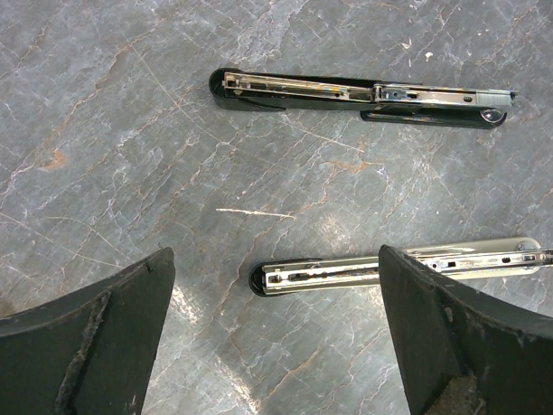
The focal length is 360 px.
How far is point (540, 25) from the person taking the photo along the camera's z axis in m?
0.37

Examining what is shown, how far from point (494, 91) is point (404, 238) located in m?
0.16

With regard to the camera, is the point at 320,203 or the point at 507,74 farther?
the point at 507,74

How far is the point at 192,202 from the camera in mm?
299

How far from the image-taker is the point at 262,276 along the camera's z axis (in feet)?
0.91

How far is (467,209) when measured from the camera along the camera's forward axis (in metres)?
0.34

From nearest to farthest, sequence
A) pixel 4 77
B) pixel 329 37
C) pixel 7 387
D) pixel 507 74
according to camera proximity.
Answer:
pixel 7 387, pixel 4 77, pixel 329 37, pixel 507 74

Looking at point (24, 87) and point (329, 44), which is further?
point (329, 44)

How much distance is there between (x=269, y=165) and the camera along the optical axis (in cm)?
31.2

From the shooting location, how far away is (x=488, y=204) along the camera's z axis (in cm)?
34.5

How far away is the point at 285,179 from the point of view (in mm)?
314

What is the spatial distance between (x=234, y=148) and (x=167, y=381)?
200 millimetres

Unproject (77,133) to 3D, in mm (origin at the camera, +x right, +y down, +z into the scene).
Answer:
(-162, -60, 288)

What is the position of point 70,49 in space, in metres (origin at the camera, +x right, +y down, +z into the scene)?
(-0.170, -0.130, 0.292)

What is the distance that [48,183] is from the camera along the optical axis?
0.28 meters

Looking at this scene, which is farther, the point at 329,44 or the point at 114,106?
the point at 329,44

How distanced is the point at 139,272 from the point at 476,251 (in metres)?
0.32

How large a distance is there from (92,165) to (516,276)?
40.5 cm

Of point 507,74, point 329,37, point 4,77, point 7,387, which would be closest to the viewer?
point 7,387

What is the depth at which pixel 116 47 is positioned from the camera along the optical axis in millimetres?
298

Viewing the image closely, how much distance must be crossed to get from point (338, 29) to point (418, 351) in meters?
0.31

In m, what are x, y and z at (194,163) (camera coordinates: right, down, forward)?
(-0.069, -0.037, 0.301)

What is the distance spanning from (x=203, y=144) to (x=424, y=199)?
0.688 ft
